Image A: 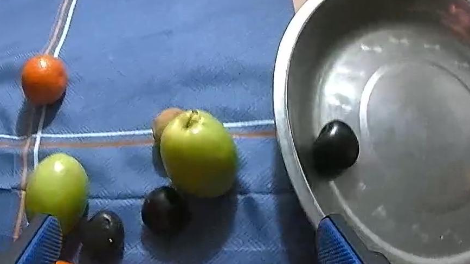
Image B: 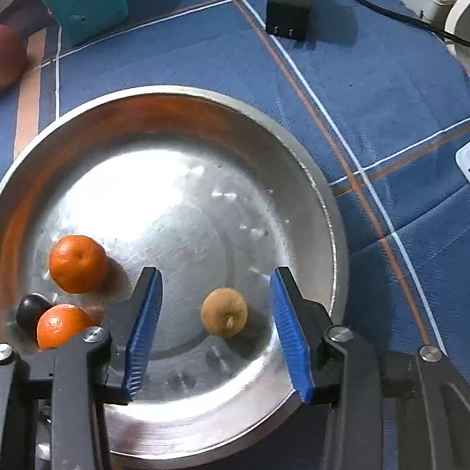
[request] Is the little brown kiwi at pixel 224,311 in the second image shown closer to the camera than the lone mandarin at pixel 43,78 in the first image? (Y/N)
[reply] Y
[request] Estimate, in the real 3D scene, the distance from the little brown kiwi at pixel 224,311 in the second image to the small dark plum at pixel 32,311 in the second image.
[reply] about 5 inches
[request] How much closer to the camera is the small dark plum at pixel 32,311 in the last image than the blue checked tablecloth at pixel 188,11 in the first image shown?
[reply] 3 inches
